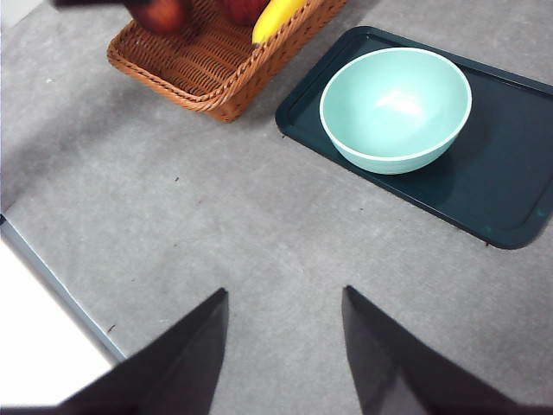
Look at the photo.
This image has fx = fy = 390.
If the camera wanted to lean toward the teal bowl near (394, 108), which way would it lean, right or left?
A) left B) right
B) right
Pulling the dark tray near (490, 185) to centre it in the picture: is the trailing edge its left or right side?
A) left B) right
B) right
